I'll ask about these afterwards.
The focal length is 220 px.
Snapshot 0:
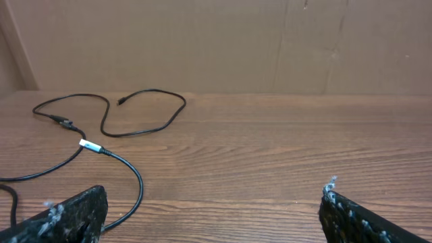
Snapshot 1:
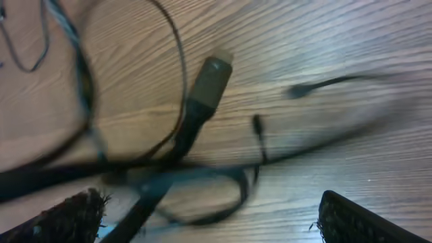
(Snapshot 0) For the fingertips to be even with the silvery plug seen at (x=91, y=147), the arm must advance 190 mm.
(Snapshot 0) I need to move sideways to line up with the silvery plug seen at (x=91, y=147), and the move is 177 mm to the left.
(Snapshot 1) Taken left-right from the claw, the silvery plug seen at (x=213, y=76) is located 3 mm to the left.
